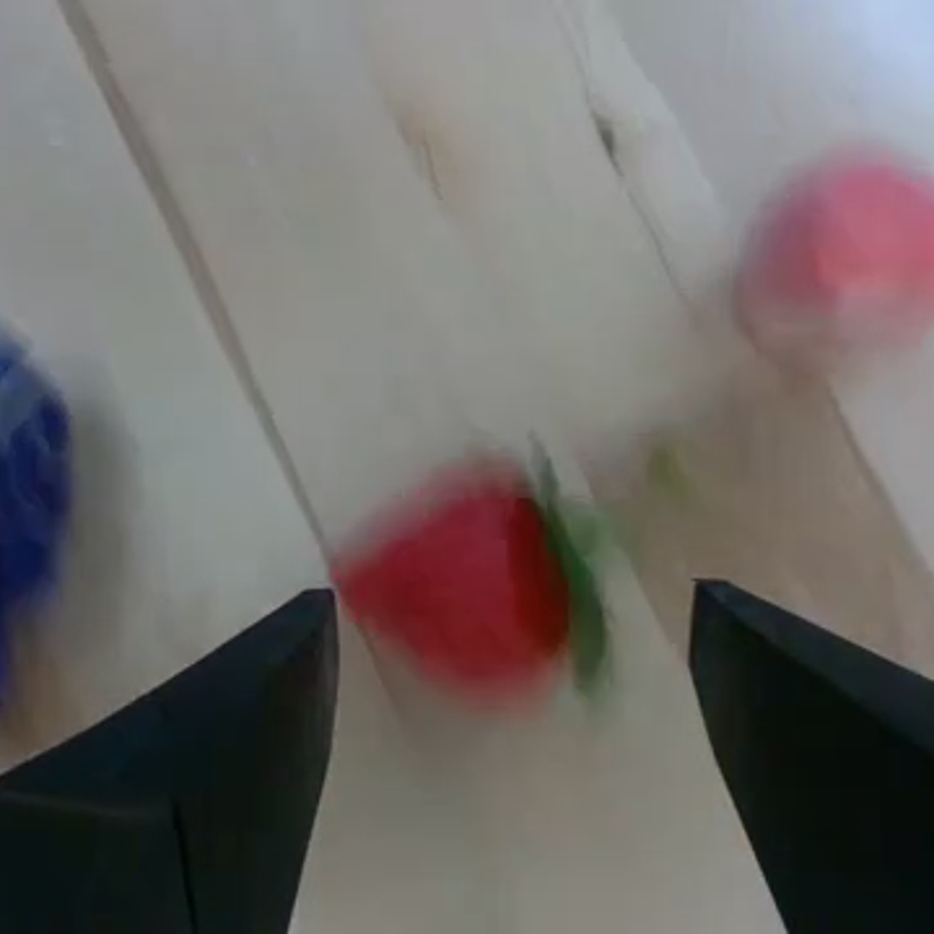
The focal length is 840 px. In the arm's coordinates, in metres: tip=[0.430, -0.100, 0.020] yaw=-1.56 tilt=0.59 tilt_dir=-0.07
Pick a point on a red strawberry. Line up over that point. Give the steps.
Red strawberry: pixel (470, 587)
Where the gripper would land: (501, 626)
Error right in the image ≈ -0.004 m
Error up in the image ≈ 0.006 m
Image right, in the arm's axes = (cos(yaw), sin(yaw)) = (cos(-1.56), sin(-1.56)) = (0.011, -1.000)
Image up, in the arm's axes = (-sin(yaw), cos(yaw)) = (1.000, 0.011)
Move = error right × image right + error up × image up = -0.004 × (0.011, -1.000) + 0.006 × (1.000, 0.011) = (0.006, 0.004) m
New position = tip + move = (0.430, -0.100) + (0.006, 0.004) = (0.436, -0.096) m
Distance to move = √(0.006² + 0.004²) = 0.007 m
Already lined up (within 0.02 m)? 0.007 < 0.02, so yes
